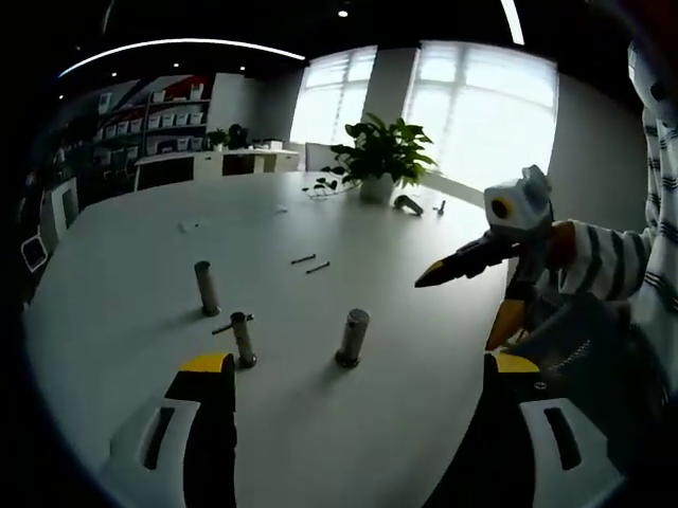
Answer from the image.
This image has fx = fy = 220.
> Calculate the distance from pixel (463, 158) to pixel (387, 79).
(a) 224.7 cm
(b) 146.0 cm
(b) 146.0 cm
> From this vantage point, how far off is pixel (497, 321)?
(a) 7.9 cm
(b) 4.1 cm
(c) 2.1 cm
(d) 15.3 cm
(d) 15.3 cm
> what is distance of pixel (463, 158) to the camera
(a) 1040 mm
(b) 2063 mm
(b) 2063 mm
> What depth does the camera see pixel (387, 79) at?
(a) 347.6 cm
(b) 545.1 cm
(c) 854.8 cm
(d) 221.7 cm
(d) 221.7 cm
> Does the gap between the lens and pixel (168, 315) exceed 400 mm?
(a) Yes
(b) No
(b) No
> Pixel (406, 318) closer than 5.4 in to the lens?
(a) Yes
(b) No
(b) No
